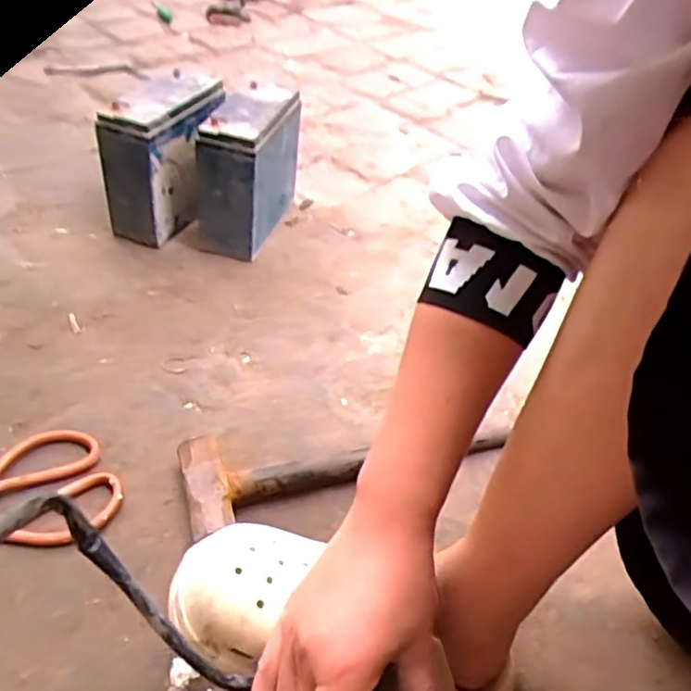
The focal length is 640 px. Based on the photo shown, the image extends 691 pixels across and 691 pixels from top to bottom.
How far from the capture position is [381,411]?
2.169 feet

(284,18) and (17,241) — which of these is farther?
(284,18)

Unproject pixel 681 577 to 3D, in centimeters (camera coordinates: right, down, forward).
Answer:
(13.6, 9.4, 26.1)

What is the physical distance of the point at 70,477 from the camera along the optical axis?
56.4cm

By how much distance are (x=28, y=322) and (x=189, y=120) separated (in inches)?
12.47

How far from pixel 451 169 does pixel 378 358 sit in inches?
19.11

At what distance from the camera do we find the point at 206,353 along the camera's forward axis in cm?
70.5

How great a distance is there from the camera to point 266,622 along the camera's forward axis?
378 millimetres

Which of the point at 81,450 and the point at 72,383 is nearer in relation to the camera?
the point at 81,450

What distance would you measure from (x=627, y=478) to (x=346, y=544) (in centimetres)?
15.6

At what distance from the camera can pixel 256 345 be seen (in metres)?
0.714

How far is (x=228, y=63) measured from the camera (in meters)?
1.357

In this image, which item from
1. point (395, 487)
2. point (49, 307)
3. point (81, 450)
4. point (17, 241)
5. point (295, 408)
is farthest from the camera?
point (17, 241)

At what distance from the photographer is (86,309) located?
746 mm

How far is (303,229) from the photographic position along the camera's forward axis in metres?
0.896

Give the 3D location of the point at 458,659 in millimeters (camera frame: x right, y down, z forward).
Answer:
(75, 208, 427)

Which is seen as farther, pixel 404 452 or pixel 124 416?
pixel 124 416

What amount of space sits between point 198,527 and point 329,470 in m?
0.126

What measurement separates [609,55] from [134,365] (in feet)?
1.834

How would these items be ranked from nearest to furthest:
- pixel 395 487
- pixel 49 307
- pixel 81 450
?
pixel 395 487 < pixel 81 450 < pixel 49 307

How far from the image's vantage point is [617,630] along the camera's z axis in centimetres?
52.0

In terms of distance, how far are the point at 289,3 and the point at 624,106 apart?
5.126ft

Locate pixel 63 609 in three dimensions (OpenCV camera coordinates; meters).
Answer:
(-0.211, 0.198, 0.481)
